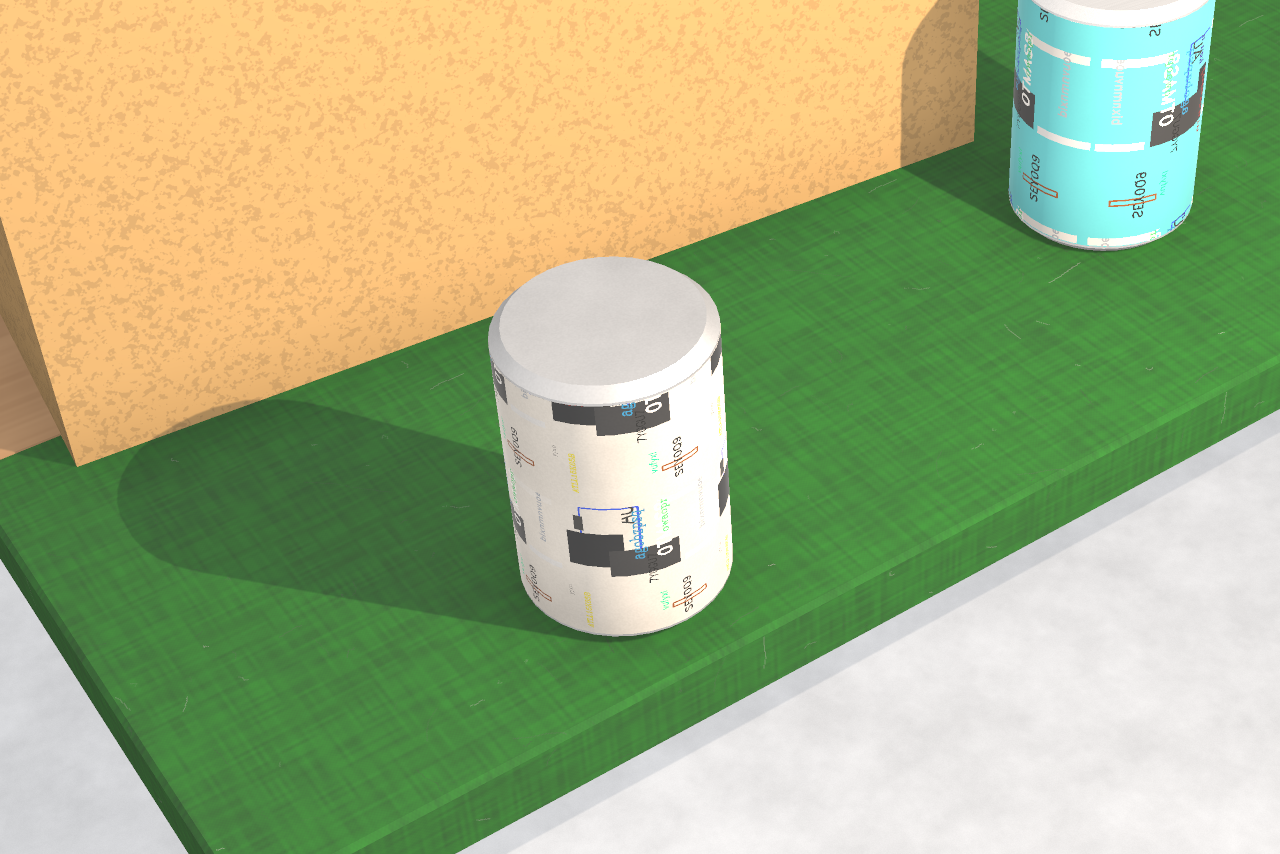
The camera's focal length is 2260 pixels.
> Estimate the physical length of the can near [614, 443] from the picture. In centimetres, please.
about 12.6 cm
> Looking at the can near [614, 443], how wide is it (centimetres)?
about 7.2 cm
